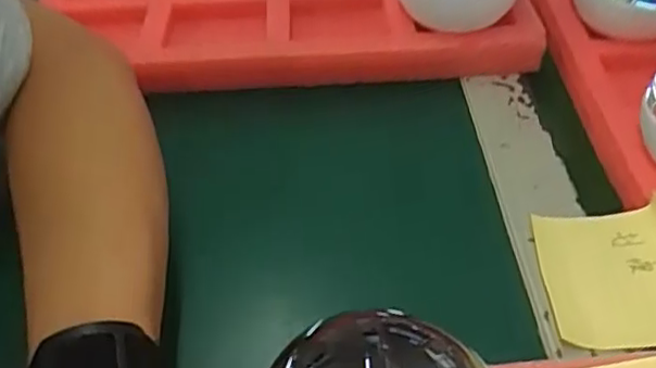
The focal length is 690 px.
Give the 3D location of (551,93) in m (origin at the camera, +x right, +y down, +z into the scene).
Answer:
(0.136, -0.055, 0.423)

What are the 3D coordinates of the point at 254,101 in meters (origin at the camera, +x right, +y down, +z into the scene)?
(-0.045, -0.051, 0.426)

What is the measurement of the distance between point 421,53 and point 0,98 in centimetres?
23.4

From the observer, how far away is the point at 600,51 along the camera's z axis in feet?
1.404

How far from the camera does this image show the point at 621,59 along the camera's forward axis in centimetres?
43.3

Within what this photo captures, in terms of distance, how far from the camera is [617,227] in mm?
337

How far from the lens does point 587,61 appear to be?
0.438m

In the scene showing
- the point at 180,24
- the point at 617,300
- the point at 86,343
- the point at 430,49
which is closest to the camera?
the point at 86,343

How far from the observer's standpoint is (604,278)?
318mm

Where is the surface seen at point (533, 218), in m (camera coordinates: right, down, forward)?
(0.101, 0.017, 0.344)

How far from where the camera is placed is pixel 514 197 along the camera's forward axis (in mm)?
355

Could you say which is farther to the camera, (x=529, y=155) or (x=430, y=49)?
(x=430, y=49)

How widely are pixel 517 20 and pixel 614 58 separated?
0.067 metres

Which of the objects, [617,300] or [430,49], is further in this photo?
[430,49]

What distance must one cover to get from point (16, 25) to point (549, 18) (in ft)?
0.987

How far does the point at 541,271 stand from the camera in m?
0.318

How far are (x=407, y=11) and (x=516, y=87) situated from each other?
0.267ft

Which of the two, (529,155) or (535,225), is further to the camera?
(529,155)

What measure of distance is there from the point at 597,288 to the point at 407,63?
175 millimetres

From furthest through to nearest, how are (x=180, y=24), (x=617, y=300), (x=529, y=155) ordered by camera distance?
(x=180, y=24) → (x=529, y=155) → (x=617, y=300)

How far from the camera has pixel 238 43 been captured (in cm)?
50.0

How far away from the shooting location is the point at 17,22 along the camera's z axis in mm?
315

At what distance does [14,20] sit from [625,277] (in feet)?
0.996
